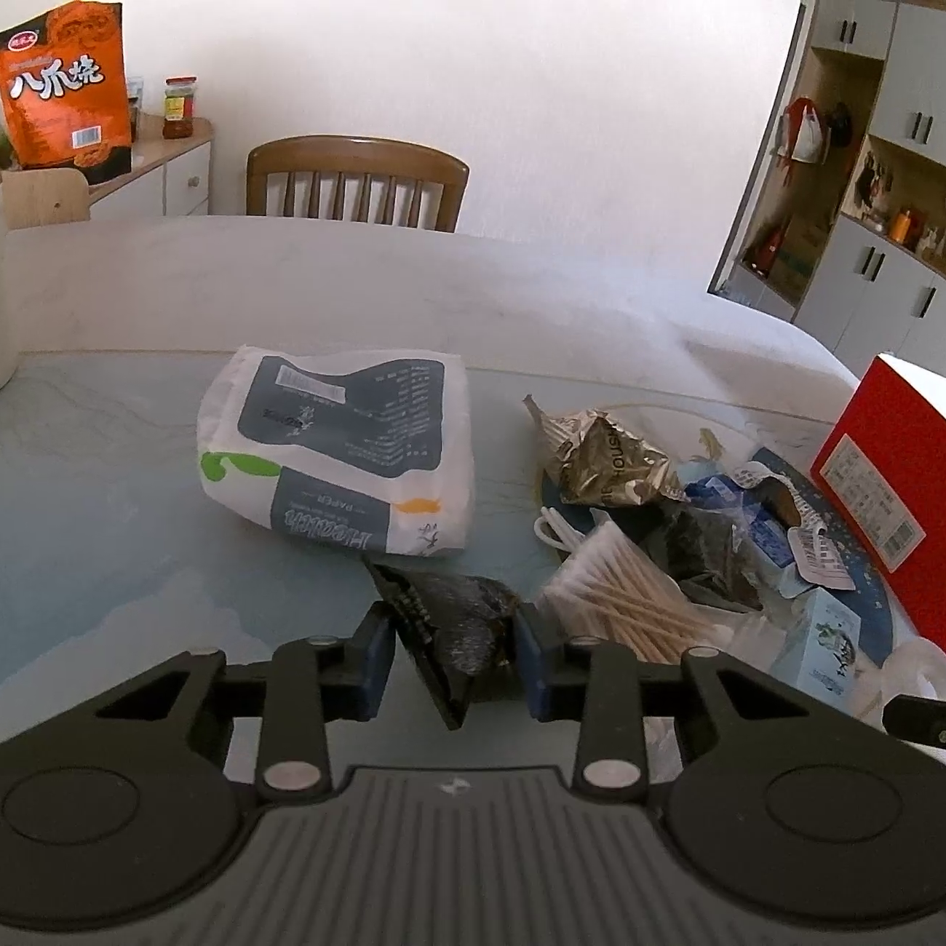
For this photo, is the black snack packet located at [450, 632] or the wooden chair located at [358, 159] closer to the camera? -> the black snack packet
What does the white tissue pack located at [337, 454] measure across? Round it. Write numbers in words. -> eleven centimetres
Distance of the white tissue pack located at [337, 454] from the lens? Round it. Write numbers in words. -> twenty-two centimetres
